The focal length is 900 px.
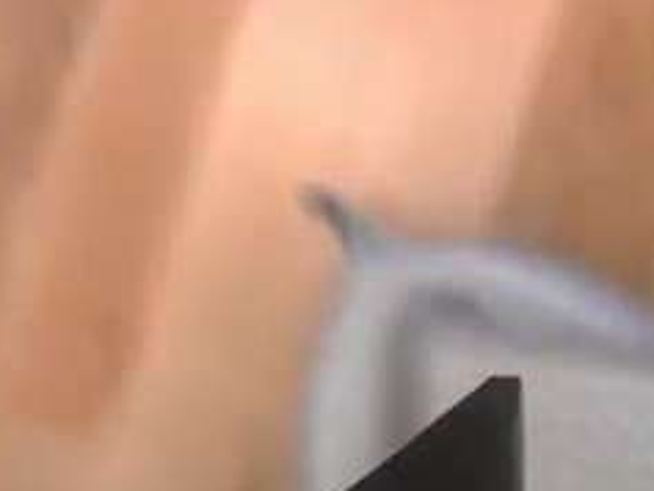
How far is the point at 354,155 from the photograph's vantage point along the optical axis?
267 millimetres

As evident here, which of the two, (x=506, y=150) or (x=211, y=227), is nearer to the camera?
(x=506, y=150)

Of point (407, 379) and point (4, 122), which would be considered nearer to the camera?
point (407, 379)

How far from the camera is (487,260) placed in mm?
198

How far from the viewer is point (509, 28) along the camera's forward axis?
253mm

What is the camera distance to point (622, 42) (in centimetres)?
24.4

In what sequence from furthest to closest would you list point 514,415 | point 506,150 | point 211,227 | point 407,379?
point 211,227 → point 506,150 → point 407,379 → point 514,415

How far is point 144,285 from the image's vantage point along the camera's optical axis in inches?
11.28

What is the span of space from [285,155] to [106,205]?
56mm

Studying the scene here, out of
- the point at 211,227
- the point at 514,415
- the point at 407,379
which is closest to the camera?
the point at 514,415

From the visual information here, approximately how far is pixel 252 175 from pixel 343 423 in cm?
9.7

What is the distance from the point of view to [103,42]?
0.939 feet

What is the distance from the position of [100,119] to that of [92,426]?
0.301ft

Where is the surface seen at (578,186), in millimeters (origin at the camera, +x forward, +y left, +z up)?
(250, -72, 17)

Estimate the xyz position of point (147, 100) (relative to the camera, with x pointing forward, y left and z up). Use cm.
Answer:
(28.3, 5.0, 4.2)

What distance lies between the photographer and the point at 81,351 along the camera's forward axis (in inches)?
11.53

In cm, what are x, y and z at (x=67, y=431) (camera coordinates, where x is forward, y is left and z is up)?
(29.5, 7.5, -5.7)

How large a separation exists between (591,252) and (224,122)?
0.374 ft

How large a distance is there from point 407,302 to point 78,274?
128mm

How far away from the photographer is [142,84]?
284mm

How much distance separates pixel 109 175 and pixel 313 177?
61mm

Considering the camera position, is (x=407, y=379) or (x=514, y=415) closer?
(x=514, y=415)

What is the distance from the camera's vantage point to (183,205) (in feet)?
0.925
